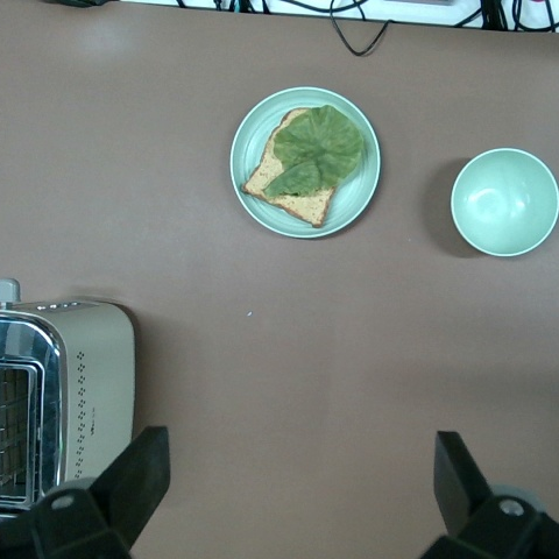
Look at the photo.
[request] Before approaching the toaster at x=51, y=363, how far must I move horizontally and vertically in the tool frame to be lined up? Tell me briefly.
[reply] Move 27.6 cm to the left and 4.5 cm down.
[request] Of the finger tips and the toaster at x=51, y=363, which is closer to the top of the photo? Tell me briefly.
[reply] The toaster at x=51, y=363 is nearer the top of the photo than the finger tips.
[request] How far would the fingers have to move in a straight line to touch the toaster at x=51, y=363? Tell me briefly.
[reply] It's 40.4 cm.
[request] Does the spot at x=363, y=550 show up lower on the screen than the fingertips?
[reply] Yes.
